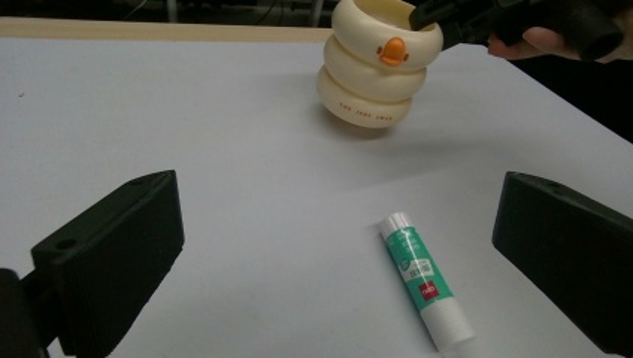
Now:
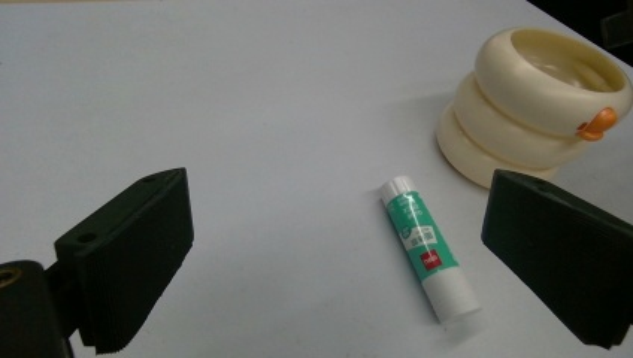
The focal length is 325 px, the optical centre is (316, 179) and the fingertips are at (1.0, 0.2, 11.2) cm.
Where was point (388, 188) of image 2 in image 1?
[388, 223]
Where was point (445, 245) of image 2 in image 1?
[441, 277]
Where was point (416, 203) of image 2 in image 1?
[413, 237]
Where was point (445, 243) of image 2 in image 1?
[441, 276]
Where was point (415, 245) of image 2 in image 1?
[414, 276]
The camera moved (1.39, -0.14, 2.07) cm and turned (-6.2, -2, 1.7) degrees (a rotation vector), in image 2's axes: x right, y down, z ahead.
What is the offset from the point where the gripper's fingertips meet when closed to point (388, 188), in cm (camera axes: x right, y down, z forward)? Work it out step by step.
In image 1: (388, 223)
Lens distortion: small
Corrected for the turn = (388, 223) rotated by (6.2, 2, -1.7) degrees = (400, 185)
Parallax in x = 400 - 388 = 12 px
Pixels from centre = 400 - 316 = 84 px
Depth = (focal length × move right - pixels from centre × move ahead) / parallax = (325 × 1.39 - 84 × 2.07) / 12 = (451.75 - 173.88) / 12 = 277.87 / 12 = 23.2 cm
Right of the camera = (x - centre x) × depth / focal length = (388 - 316) × 23.2 / 325 = 5.1 cm
Down from the camera = (y - centre y) × depth / focal length = (188 - 179) × 23.2 / 325 = 0.6 cm
Offset = (right, down, depth) - fingertips = (5.1, 0.6, 23.2) - (1.0, 0.2, 11.2) = (4.1, 0.4, 12.0) cm
Is that point where the fingertips would close? no
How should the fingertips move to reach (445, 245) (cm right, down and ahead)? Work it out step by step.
In image 1: (441, 277)
Lens distortion: small
Corrected for the turn = (441, 277) rotated by (6.2, 2, -1.7) degrees = (453, 237)
Parallax in x = 453 - 445 = 8 px, too small to triangulate
Depth ≈ 20.3 cm
Right of the camera = (x - centre x) × depth / focal length = (445 - 316) × 20.3 / 325 = 8.1 cm
Down from the camera = (y - centre y) × depth / focal length = (245 - 179) × 20.3 / 325 = 4.1 cm
Offset = (right, down, depth) - fingertips = (8.1, 4.1, 20.3) - (1.0, 0.2, 11.2) = (7.1, 3.9, 9.1) cm
Is that point where the fingertips would close? no
